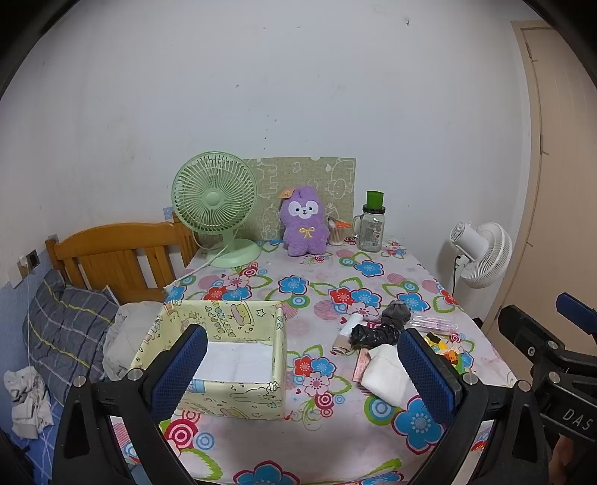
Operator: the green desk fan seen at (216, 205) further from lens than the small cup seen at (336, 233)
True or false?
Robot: false
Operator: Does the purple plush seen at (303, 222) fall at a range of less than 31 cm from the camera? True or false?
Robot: false
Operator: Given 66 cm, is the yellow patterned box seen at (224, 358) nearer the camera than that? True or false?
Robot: true
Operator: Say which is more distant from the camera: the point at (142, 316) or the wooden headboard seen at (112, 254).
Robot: the wooden headboard seen at (112, 254)
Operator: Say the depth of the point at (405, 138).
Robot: around 68.1 cm
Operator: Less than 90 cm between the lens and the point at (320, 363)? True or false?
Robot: true
